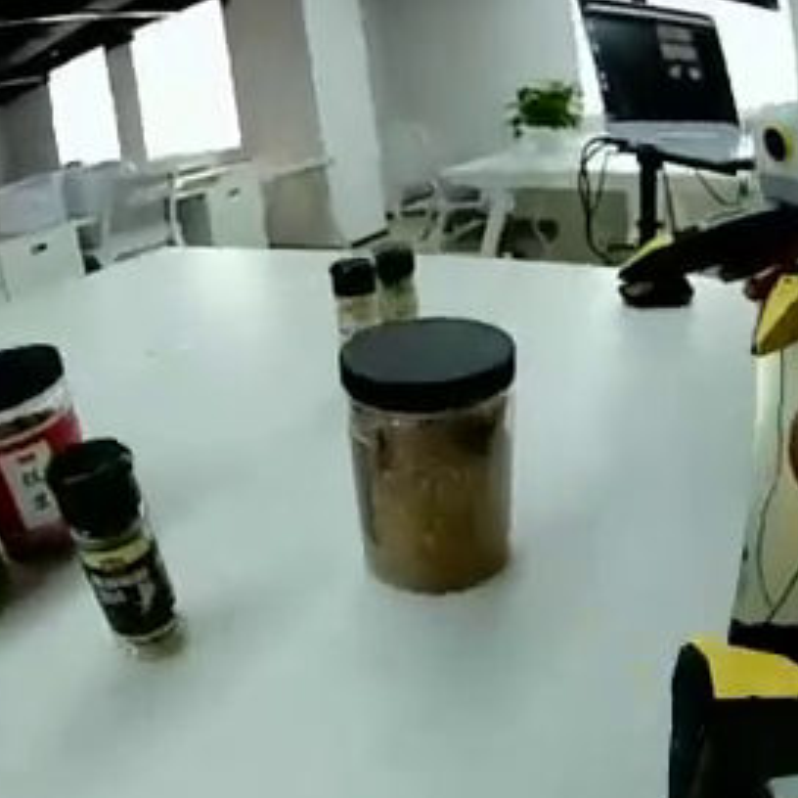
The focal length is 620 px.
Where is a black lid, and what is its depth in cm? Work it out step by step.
Pixel: (418, 365)
Edges: (341, 365), (514, 365)
Size in the image = 514 - 341 = 173 px
Real size ≈ 7.8 cm
Distance = focal length × real size / size in the image = 620 × 7.8 / 173 = 28.0 cm
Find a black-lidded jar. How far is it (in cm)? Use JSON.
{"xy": [92, 473], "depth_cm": 24.2}
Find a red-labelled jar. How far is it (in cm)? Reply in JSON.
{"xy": [7, 400], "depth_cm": 32.7}
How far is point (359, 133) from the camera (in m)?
4.475
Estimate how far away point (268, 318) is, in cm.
77.8
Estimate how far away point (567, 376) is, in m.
0.517
